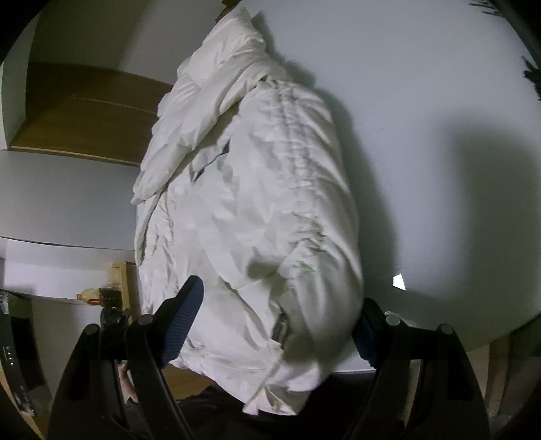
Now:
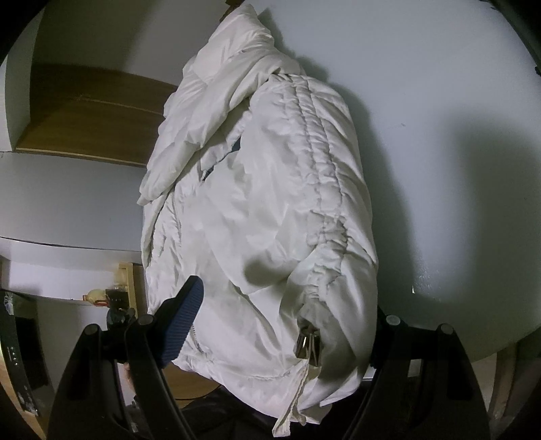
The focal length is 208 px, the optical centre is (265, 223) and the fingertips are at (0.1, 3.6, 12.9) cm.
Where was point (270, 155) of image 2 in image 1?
[256, 159]
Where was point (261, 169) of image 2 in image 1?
[248, 171]
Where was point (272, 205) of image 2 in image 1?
[259, 205]
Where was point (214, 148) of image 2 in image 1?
[205, 150]
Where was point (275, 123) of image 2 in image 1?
[260, 129]
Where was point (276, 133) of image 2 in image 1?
[261, 139]
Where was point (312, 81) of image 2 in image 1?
[297, 87]
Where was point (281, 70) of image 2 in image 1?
[269, 77]
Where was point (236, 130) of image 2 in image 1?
[226, 133]
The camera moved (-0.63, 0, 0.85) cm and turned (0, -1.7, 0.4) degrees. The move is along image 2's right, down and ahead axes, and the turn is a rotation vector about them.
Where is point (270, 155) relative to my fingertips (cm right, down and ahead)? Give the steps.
Same point in image 1: (256, 159)
Lens distortion: small
Without the rotation = (256, 159) rotated by (0, 1.7, -0.4) degrees = (262, 159)
Parallax in x = 262 - 270 = -8 px, too small to triangulate
Depth ≈ 11.8 cm
Right of the camera = (x - centre x) · depth / focal length = (270 - 265) · 11.8 / 208 = 0.3 cm
Down from the camera = (y - centre y) · depth / focal length = (155 - 223) · 11.8 / 208 = -3.9 cm
Offset = (right, down, depth) - fingertips = (0.3, -3.9, 11.8) - (0.1, 3.6, 12.9) = (0.2, -7.5, -1.1) cm
Between the fingers? no
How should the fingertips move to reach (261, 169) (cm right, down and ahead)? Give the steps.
Same point in image 1: (248, 171)
Lens distortion: small
Without the rotation = (248, 171) rotated by (0, 1.7, -0.4) degrees = (254, 171)
Parallax in x = 254 - 261 = -7 px, too small to triangulate
Depth ≈ 12.7 cm
Right of the camera = (x - centre x) · depth / focal length = (261 - 265) · 12.7 / 208 = -0.2 cm
Down from the camera = (y - centre y) · depth / focal length = (169 - 223) · 12.7 / 208 = -3.3 cm
Offset = (right, down, depth) - fingertips = (-0.2, -3.3, 12.7) - (0.1, 3.6, 12.9) = (-0.3, -6.9, -0.2) cm
Between the fingers? no
